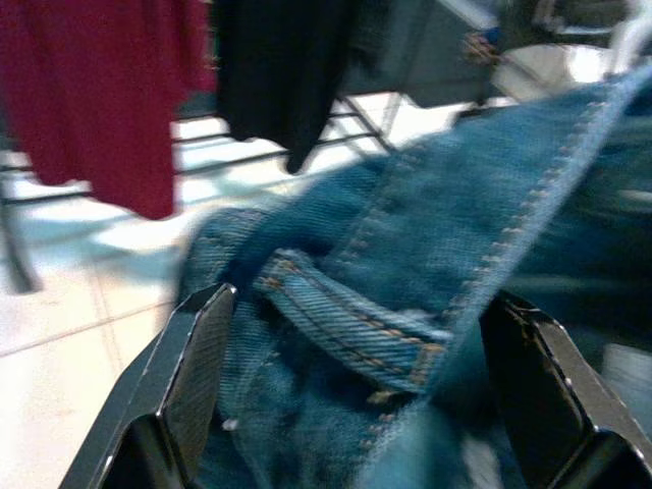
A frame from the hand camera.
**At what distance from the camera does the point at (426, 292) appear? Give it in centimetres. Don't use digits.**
Ten centimetres.

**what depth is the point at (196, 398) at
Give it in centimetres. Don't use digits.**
Eight centimetres.

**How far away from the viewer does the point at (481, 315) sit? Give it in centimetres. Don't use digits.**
Nine centimetres.

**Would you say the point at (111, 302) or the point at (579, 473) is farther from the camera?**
The point at (111, 302).

